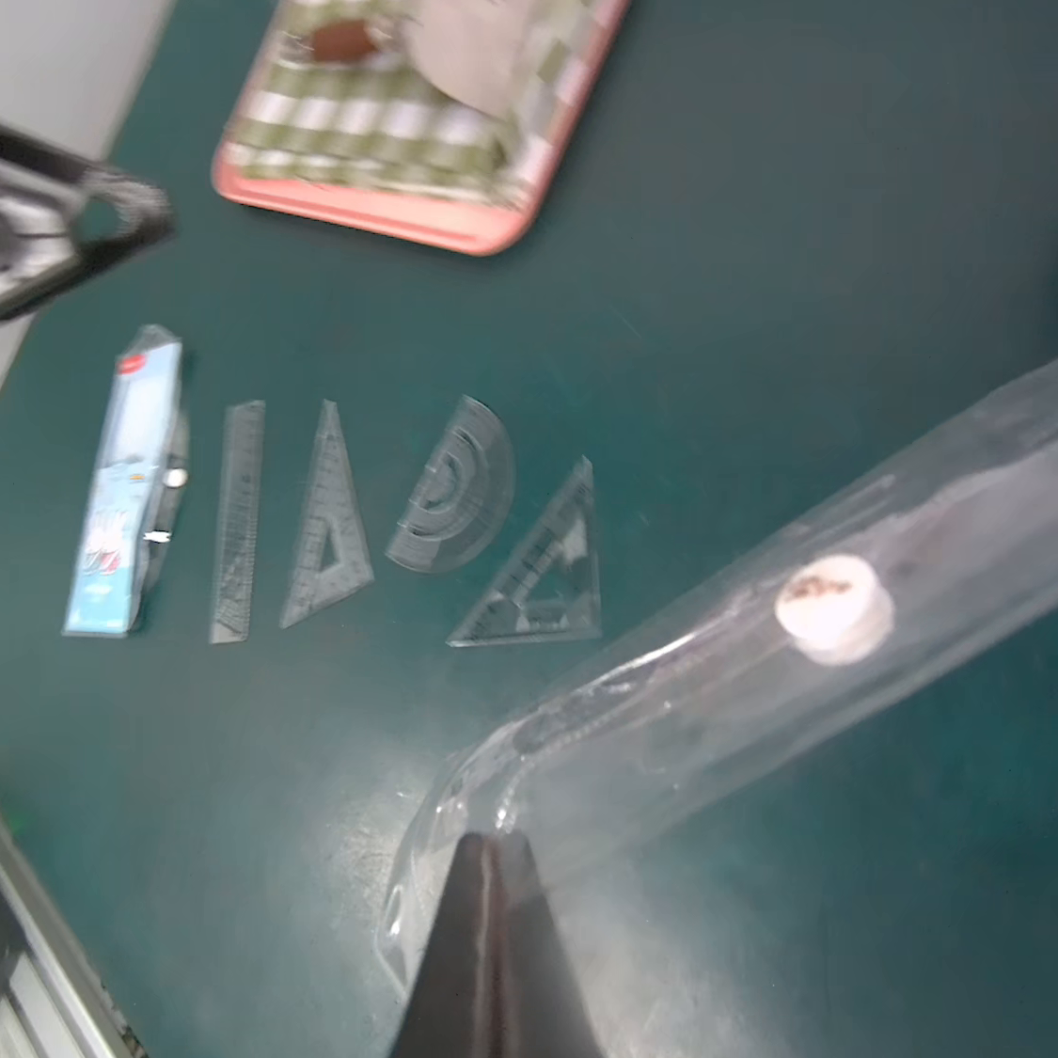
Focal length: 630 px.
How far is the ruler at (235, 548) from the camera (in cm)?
42.4
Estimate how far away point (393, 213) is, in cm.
43.7
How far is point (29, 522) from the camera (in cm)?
56.5
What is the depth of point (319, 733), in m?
0.372
